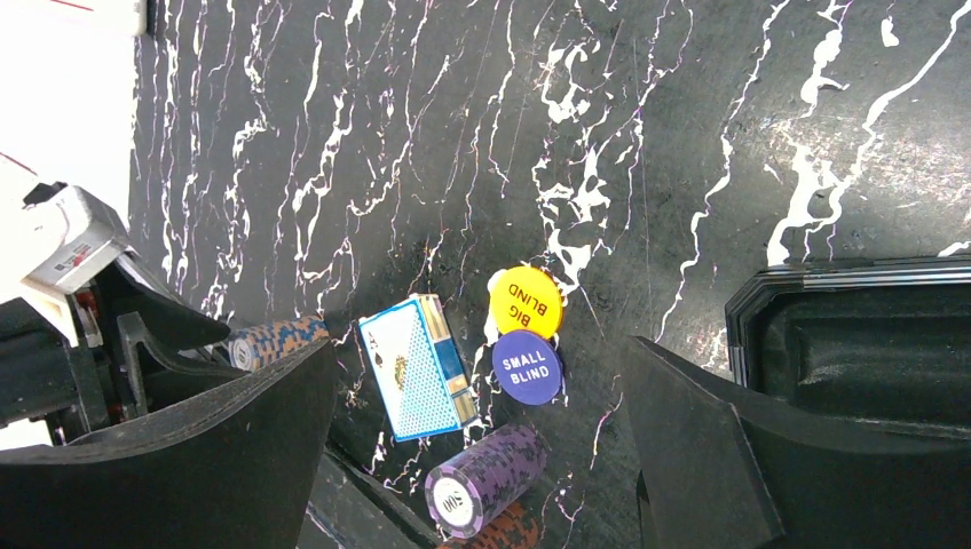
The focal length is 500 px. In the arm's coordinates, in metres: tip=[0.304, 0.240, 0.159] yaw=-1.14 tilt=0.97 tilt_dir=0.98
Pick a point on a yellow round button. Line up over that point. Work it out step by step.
Yellow round button: pixel (527, 302)
Going straight down, the gripper lands at: (629, 292)
Error right in the picture ≈ -0.062 m
Error up in the picture ≈ -0.010 m
Picture right, in the arm's axes = (cos(yaw), sin(yaw)) = (cos(-1.14), sin(-1.14)) = (0.418, -0.909)
Picture up, in the arm's axes = (-sin(yaw), cos(yaw)) = (0.909, 0.418)
Move = error right × picture right + error up × picture up = -0.062 × (0.418, -0.909) + (-0.010) × (0.909, 0.418) = (-0.035, 0.052) m
Target = tip + move = (0.304, 0.240) + (-0.035, 0.052) = (0.269, 0.292) m
Length of the move = √((-0.035)² + 0.052²) = 0.063 m
Lined up before the move (within 0.02 m)? 0.063 ≥ 0.02, so no
